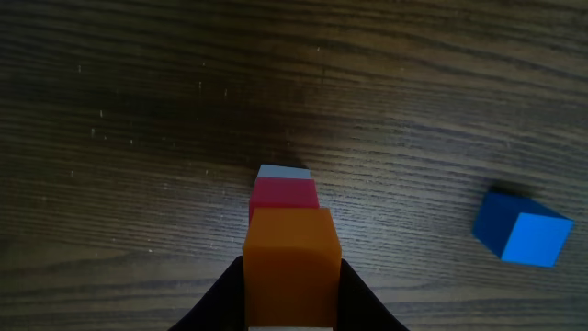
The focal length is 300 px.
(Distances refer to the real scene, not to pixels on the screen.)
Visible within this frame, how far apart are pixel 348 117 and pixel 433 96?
0.139 ft

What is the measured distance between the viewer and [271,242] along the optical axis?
8.2 cm

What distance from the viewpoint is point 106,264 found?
0.577 feet

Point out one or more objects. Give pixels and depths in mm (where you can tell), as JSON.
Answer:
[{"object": "red cube", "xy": [284, 195], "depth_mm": 116}, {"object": "pale grey cube", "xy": [282, 172]}, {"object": "orange cube", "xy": [291, 248], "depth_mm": 80}, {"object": "blue cube", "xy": [522, 229], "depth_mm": 137}]

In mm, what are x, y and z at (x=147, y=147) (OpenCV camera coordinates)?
(-73, -10, 155)

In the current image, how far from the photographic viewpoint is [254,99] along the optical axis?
5.82 inches

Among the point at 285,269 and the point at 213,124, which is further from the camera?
the point at 213,124

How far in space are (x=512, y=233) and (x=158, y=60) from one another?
18.7cm

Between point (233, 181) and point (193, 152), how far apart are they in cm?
2.6

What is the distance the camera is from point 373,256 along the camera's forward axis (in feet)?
0.563

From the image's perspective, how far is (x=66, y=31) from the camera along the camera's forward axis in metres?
0.140

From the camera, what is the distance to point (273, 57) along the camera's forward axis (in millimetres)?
142

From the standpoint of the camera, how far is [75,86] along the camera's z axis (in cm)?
14.7

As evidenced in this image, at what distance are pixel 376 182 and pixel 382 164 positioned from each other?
0.011 meters

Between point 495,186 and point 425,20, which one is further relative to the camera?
point 495,186

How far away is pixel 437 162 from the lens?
0.509 ft

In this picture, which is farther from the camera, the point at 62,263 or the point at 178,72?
the point at 62,263

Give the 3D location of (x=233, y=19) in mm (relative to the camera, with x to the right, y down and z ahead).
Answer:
(-25, -68, 138)
